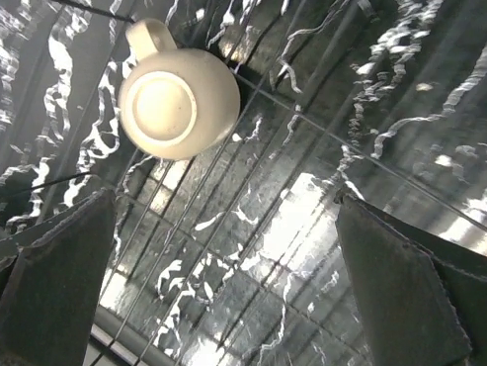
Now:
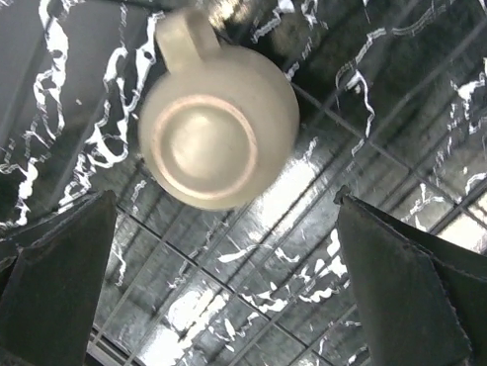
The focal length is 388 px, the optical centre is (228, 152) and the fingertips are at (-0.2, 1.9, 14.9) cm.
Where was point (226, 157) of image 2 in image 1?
[177, 115]
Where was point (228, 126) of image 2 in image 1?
[176, 92]
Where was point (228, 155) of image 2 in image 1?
[178, 113]
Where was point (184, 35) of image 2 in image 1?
[146, 35]
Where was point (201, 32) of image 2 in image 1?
[162, 36]
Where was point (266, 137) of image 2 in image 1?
[204, 98]
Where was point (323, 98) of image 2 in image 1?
[258, 82]
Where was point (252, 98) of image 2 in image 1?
[192, 72]
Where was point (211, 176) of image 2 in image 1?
[168, 129]
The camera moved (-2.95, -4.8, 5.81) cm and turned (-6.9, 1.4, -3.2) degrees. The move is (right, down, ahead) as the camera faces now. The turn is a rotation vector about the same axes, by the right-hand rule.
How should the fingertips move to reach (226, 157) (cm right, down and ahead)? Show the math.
Match in image 1: (177, 115)
Lens distortion: small
Without the rotation = (177, 115) rotated by (6.9, -1.4, 3.2) degrees = (170, 64)
Shift in y = 64 - 157 = -93 px
Pixels from centre = 64 - 152 = -88 px
Depth = (focal length * move down - pixels from centre * move ahead) / shift = (388 * (-4.8) - (-88) * 5.81) / (-93) = (-1862.4 - (-511.28)) / (-93) = -1351.12 / (-93) = 14.5 cm
Right of the camera = (x - centre x) * depth / focal length = (226 - 228) * 14.5 / 388 = -0.1 cm
Down from the camera = (y - centre y) * depth / focal length = (157 - 152) * 14.5 / 388 = 0.2 cm
From the fingertips = (right, down, depth) - fingertips = (-0.1, 0.2, 14.5) - (-0.2, 1.9, 14.9) = (0.1, -1.7, -0.4) cm
Between the fingers? maybe
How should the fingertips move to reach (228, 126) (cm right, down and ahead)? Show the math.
Match in image 1: (176, 92)
Lens distortion: small
Without the rotation = (176, 92) rotated by (6.9, -1.4, 3.2) degrees = (170, 40)
Shift in y = 40 - 126 = -86 px
Pixels from centre = 40 - 152 = -112 px
Depth = (focal length * move down - pixels from centre * move ahead) / shift = (388 * (-4.8) - (-112) * 5.81) / (-86) = (-1862.4 - (-650.72)) / (-86) = -1211.68 / (-86) = 14.1 cm
Right of the camera = (x - centre x) * depth / focal length = (228 - 228) * 14.1 / 388 = 0.0 cm
Down from the camera = (y - centre y) * depth / focal length = (126 - 152) * 14.1 / 388 = -0.9 cm
From the fingertips = (right, down, depth) - fingertips = (0.0, -0.9, 14.1) - (-0.2, 1.9, 14.9) = (0.2, -2.8, -0.8) cm
Between the fingers? no
